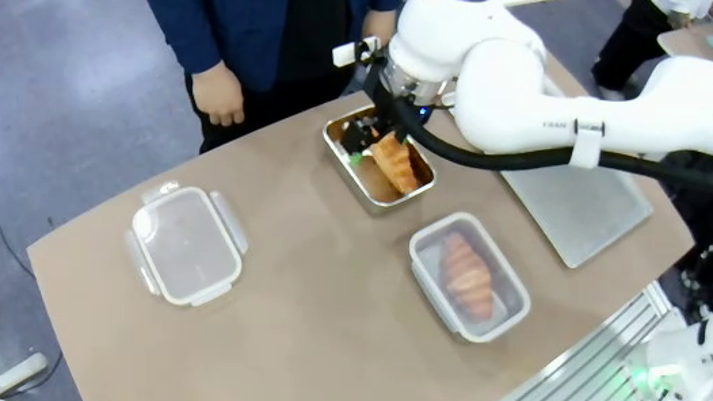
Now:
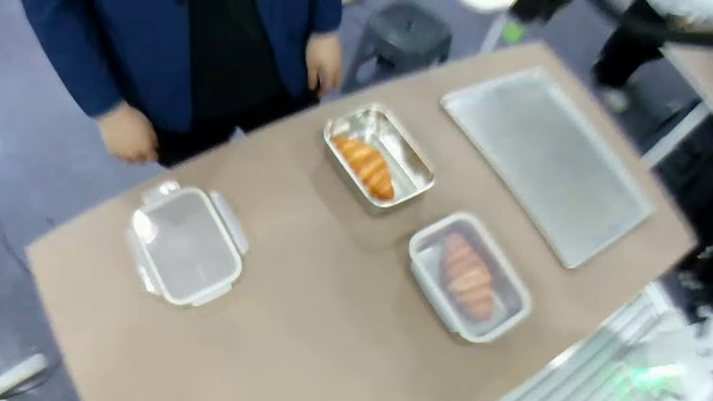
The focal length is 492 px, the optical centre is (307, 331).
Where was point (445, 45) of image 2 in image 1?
hidden
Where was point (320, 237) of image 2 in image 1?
[320, 237]
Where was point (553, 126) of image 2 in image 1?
hidden
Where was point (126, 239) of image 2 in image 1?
[126, 239]
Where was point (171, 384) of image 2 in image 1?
[170, 384]
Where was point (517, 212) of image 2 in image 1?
[517, 211]
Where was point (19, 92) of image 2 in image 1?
[19, 92]
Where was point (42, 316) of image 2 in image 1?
[42, 316]
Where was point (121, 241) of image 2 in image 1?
[120, 241]
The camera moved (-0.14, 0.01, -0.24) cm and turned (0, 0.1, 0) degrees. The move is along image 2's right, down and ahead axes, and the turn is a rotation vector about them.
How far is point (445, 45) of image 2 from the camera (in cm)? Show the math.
Match in image 1: hidden, so can't triangulate
Depth by eye ≈ 157.2 cm
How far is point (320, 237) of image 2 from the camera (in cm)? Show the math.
Match in image 1: (320, 237)
Lens distortion: small
Without the rotation = (320, 237) rotated by (0, -0.1, 0) degrees = (319, 237)
Disparity in x = 319 - 320 = -1 px, too small to triangulate
Depth by eye ≈ 77.0 cm
